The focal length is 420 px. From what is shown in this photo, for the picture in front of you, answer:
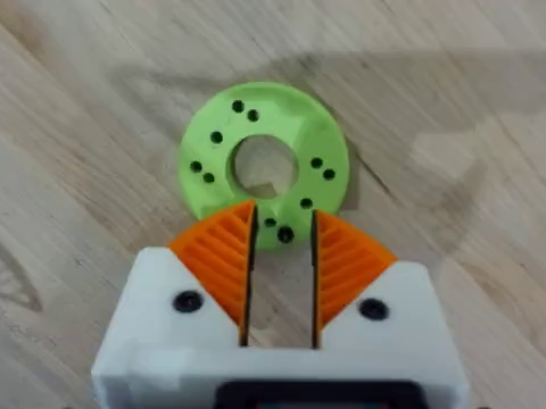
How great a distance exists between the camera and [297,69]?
22.0 cm

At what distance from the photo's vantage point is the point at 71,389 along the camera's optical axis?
0.903 feet

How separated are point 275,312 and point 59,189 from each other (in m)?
0.148

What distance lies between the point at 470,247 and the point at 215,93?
16.6 cm

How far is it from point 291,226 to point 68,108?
142 mm

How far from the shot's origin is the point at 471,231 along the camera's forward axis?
0.770 feet

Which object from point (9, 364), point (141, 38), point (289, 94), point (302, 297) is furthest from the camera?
point (9, 364)

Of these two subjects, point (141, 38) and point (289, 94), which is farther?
point (141, 38)

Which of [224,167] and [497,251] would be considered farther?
[497,251]

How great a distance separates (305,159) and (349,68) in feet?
0.188

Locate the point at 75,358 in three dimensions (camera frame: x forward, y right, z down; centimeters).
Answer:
(27.0, -12.8, 10.0)

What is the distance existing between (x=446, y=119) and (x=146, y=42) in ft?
0.543

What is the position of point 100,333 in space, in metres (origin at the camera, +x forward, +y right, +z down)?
(0.263, -0.109, 0.082)

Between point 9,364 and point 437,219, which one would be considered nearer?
point 437,219

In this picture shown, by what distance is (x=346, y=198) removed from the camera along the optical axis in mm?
234

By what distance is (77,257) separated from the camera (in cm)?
25.2

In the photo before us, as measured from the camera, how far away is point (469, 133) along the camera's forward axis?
222 millimetres

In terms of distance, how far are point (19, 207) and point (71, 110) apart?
68 mm

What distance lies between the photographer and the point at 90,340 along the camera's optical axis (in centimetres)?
26.6

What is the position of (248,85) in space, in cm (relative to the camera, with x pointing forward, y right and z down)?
(19.6, -1.2, -5.6)

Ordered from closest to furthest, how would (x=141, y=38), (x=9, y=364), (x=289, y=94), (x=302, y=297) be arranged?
(x=289, y=94) → (x=141, y=38) → (x=302, y=297) → (x=9, y=364)

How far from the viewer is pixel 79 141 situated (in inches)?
9.26

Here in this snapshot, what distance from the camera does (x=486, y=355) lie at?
0.824 ft
